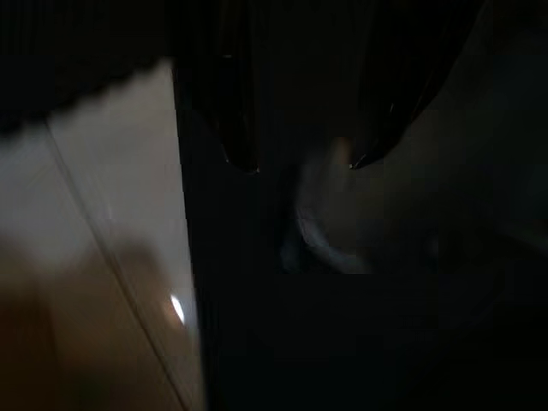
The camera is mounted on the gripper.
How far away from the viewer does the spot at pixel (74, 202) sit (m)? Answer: 0.688 meters
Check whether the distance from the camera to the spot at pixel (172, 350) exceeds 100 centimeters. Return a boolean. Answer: false
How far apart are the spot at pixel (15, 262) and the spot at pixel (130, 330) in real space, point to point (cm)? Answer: 29.5 centimeters
